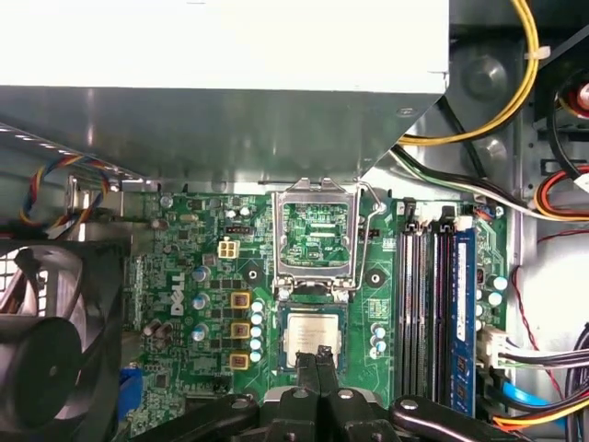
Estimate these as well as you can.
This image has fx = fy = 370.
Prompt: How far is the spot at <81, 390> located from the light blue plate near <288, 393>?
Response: Can't see any light blue plate

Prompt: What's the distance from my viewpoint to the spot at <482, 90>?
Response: 237 mm

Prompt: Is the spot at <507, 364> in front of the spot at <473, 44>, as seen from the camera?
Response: Yes

